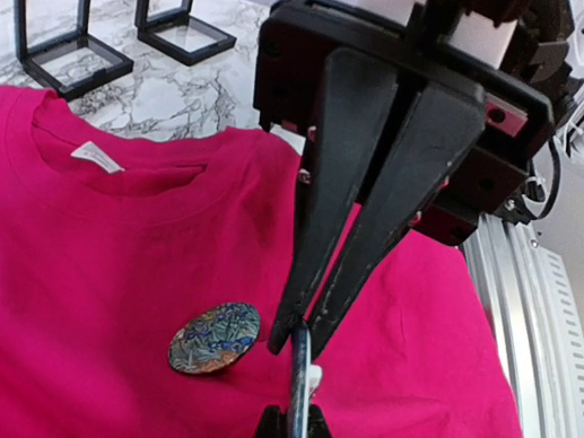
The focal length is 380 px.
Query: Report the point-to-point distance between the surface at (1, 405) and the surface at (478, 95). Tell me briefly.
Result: Roughly 20.5 centimeters in a straight line.
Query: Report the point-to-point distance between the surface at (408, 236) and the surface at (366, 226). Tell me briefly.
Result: Roughly 17.3 centimeters in a straight line.
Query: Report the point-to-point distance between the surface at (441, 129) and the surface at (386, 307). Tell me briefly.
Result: Roughly 13.9 centimeters in a straight line.
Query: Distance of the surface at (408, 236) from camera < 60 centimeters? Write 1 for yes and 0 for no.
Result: 1
